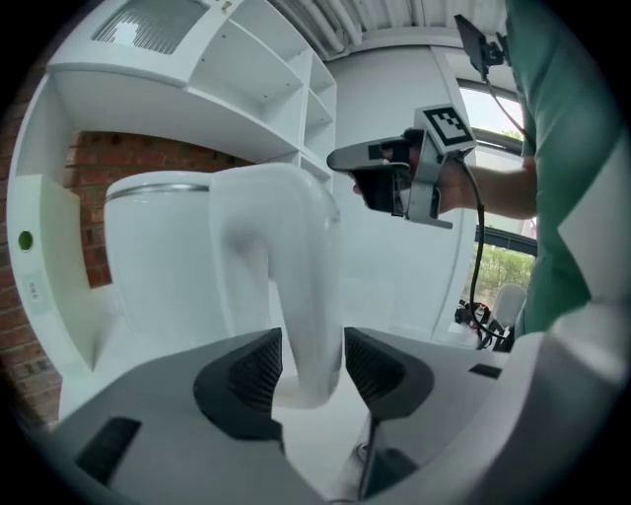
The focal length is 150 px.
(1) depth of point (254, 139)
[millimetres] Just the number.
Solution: 392
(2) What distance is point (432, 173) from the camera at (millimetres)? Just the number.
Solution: 132
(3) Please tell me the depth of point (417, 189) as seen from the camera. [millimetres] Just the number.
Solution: 150
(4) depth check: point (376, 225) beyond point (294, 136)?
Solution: yes
